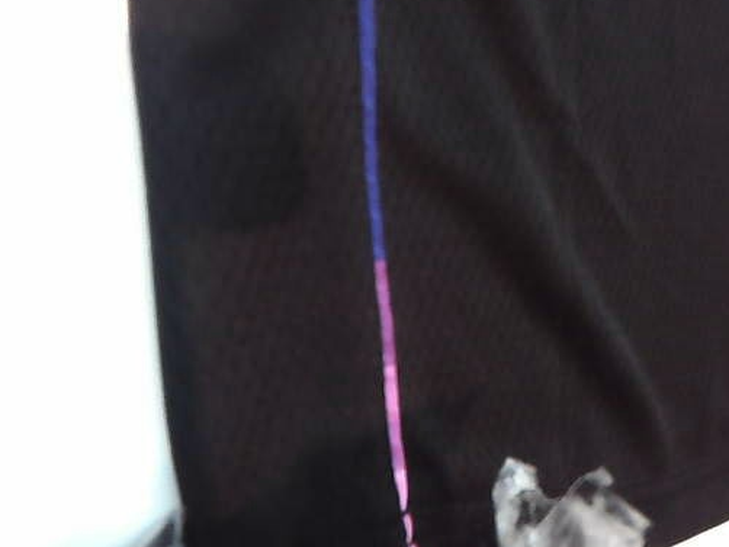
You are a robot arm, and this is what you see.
Q1. what depth is the point at x=508, y=380 at
Measure in cm. No need to be exact.
A1. Approximately 13 centimeters.

Q2. distance the point at x=508, y=380 and the point at x=721, y=440
Measure in cm. No need to be exact.
A2. Best guess: 9 centimeters.

Q3. How far is the point at x=604, y=77 from me, looking through this camera in cm? No need to be exact.
A3. It's 15 centimeters away.

Q4. Is the point at x=578, y=28 less than 30 centimeters out from the lens?
A4. Yes.

Q5. depth of the point at x=721, y=440
Measure in cm. No need to be exact.
A5. 18 centimeters, roughly.

